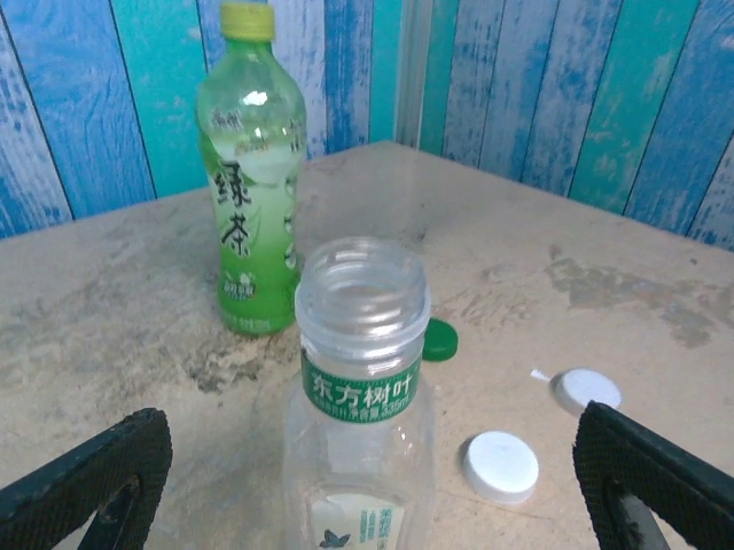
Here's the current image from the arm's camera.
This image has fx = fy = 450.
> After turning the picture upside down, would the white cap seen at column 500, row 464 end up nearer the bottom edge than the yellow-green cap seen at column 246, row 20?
No.
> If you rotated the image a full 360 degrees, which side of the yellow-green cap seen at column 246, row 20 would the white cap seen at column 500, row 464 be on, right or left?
Right.
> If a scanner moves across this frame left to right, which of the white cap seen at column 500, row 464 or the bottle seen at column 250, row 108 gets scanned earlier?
The bottle.
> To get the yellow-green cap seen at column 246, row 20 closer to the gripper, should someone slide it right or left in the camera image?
Right.
